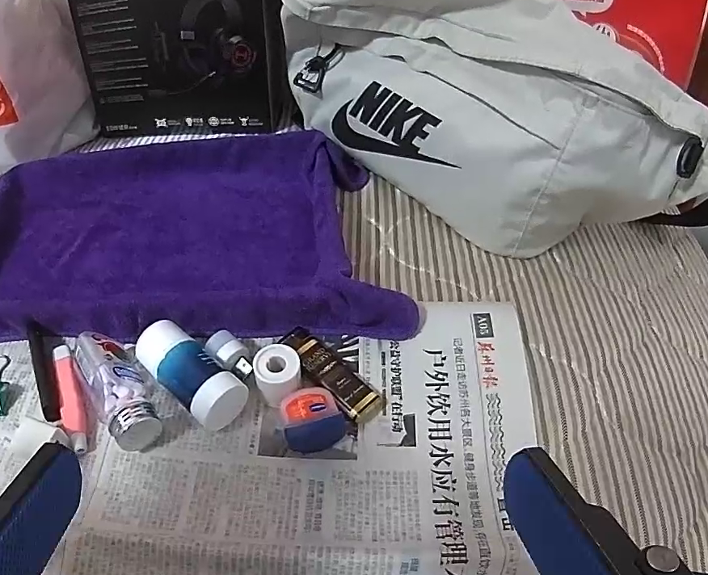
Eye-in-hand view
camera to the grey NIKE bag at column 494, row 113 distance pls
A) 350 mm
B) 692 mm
A
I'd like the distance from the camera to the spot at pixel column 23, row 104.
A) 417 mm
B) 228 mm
A
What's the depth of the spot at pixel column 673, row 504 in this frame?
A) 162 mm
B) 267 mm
B
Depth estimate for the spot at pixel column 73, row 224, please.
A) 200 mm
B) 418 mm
B
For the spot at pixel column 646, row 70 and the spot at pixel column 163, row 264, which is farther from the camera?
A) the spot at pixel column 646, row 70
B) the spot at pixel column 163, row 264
B
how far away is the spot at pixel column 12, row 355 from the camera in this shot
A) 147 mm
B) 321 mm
B
